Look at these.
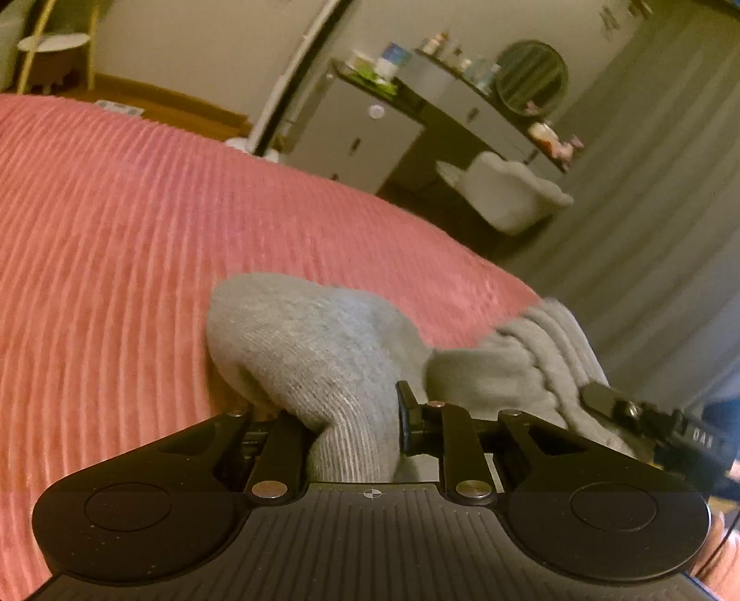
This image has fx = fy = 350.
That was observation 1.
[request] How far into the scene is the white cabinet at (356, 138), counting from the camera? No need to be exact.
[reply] 1.14 m
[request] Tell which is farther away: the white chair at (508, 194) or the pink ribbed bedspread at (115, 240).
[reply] The white chair
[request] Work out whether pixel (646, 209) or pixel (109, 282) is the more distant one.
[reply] Pixel (646, 209)
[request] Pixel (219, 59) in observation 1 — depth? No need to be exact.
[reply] 1.08 m
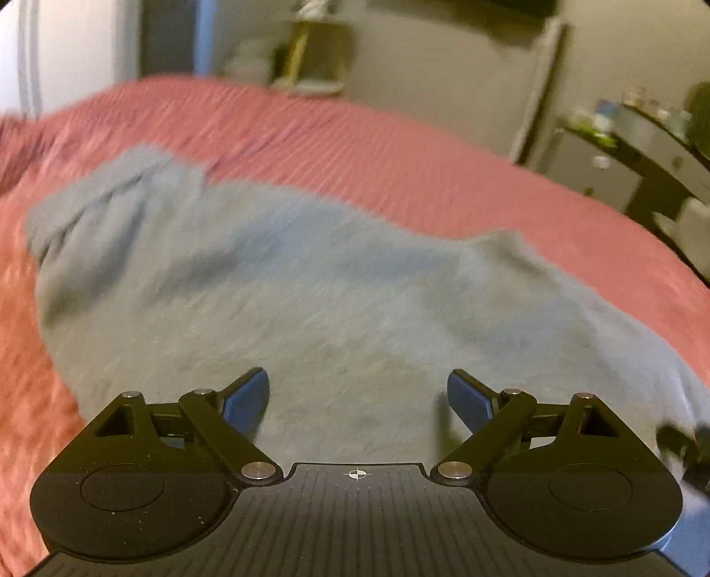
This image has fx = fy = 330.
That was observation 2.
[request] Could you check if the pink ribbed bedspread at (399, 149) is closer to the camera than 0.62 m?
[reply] Yes
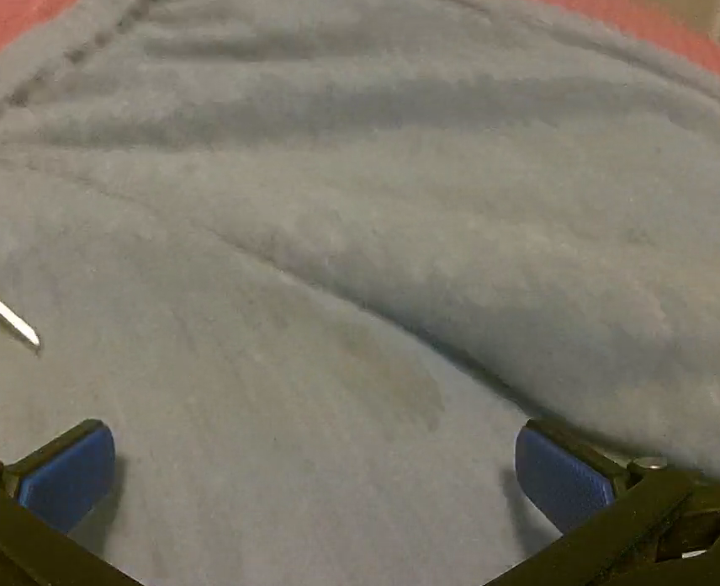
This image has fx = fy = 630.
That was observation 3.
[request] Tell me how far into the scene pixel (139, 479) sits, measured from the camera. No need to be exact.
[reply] 0.15 m
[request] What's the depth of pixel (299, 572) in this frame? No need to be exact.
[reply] 0.14 m
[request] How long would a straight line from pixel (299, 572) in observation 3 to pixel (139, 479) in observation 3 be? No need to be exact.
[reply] 0.05 m
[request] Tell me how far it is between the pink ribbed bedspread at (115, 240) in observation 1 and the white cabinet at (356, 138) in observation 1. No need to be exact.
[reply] 1.11 m
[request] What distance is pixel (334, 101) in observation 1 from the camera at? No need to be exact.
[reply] 1.02 m
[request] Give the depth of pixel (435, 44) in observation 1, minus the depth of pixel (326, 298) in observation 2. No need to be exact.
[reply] 0.91 m
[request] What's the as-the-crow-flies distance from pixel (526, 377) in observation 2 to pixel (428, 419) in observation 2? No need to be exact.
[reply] 0.07 m
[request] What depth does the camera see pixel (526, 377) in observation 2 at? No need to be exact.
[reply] 0.16 m
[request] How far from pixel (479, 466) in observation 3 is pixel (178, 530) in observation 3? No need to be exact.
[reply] 0.08 m
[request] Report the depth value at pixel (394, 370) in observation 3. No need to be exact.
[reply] 0.16 m
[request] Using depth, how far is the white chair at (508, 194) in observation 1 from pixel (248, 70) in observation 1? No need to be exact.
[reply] 1.21 m
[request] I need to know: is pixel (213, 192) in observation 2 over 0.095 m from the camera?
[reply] Yes
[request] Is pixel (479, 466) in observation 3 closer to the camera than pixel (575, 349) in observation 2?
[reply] Yes
